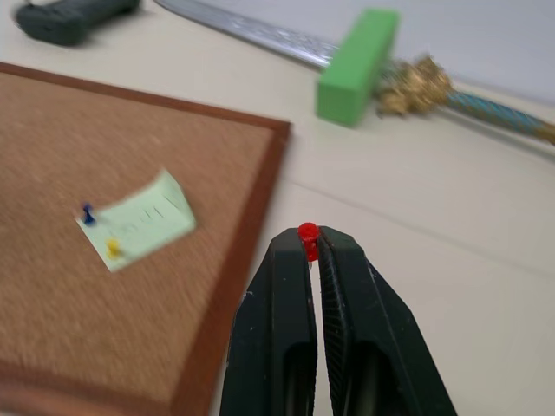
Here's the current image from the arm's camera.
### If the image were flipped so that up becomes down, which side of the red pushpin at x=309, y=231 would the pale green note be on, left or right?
left

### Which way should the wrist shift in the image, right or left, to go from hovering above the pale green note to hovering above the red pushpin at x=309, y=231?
right

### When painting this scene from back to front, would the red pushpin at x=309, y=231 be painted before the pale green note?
no

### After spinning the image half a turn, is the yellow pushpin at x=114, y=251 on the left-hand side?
no

